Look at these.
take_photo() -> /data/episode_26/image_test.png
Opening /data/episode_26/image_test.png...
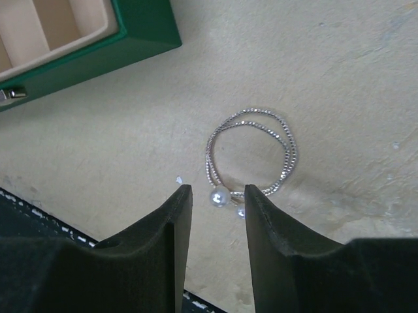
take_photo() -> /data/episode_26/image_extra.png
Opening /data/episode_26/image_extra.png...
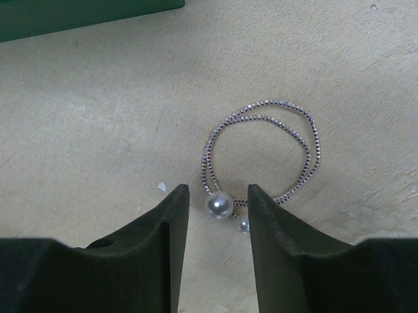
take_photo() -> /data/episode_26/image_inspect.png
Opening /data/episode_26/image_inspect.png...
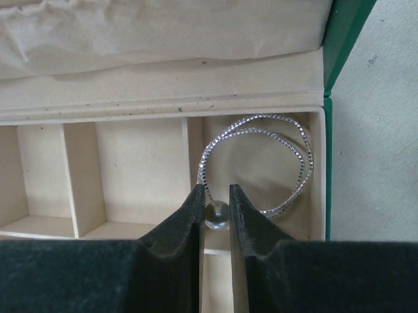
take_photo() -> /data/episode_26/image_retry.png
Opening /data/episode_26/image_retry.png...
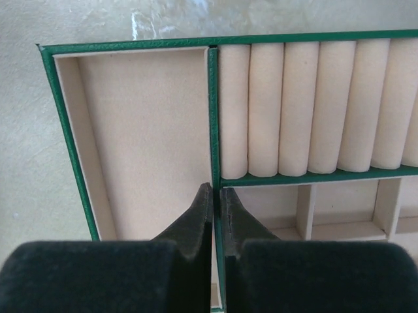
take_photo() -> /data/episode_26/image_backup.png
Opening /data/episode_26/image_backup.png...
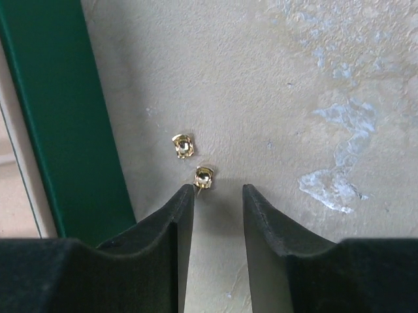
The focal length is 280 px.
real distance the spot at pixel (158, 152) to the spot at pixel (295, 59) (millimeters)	86
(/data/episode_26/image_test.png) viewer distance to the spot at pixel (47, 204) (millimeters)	280
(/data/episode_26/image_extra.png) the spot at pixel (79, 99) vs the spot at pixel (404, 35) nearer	spot at pixel (404, 35)
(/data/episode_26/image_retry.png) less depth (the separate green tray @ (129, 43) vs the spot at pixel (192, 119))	separate green tray @ (129, 43)
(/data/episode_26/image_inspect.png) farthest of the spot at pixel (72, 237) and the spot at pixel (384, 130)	spot at pixel (72, 237)
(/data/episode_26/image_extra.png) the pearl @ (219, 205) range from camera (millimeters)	164
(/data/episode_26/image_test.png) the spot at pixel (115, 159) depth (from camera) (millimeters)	234
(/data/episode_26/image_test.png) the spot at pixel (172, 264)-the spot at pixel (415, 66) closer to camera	spot at pixel (172, 264)
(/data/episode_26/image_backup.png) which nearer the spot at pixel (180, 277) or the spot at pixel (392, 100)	spot at pixel (180, 277)
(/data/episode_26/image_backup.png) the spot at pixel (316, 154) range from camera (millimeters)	146
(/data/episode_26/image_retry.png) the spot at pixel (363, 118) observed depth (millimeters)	124
